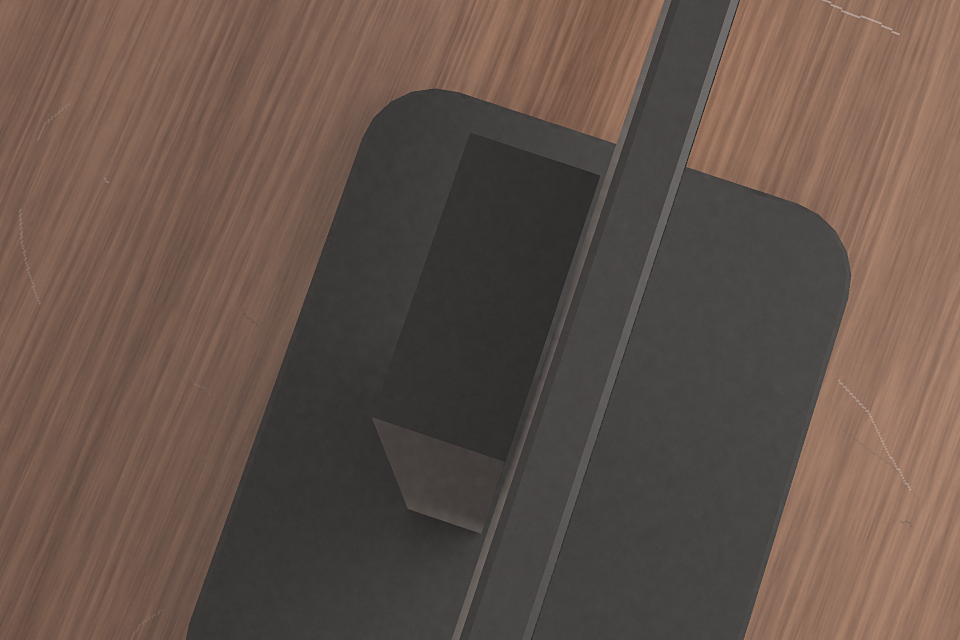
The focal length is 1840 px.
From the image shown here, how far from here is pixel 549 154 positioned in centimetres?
61.3

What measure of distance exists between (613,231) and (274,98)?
41.5cm

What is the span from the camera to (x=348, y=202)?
23.98 inches

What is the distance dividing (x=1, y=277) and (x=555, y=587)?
21.1 centimetres

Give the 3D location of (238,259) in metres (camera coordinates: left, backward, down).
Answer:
(0.081, -0.616, -0.020)

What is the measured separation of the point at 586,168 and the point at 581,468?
0.40 metres

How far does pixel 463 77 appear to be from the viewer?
24.69 inches

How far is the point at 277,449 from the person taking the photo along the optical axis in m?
0.60

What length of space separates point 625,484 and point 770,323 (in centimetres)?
7.2

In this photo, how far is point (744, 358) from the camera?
60.3 cm

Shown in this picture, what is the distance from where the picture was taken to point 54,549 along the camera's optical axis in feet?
1.97

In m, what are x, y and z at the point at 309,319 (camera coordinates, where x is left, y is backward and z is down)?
(0.056, -0.603, 0.000)

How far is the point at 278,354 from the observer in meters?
0.61

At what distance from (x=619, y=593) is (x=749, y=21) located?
201 mm

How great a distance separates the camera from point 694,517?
23.39 inches

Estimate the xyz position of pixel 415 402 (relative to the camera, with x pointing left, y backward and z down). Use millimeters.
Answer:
(11, -327, 15)

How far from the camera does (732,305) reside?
60.5cm

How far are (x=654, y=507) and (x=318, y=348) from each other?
0.12 metres
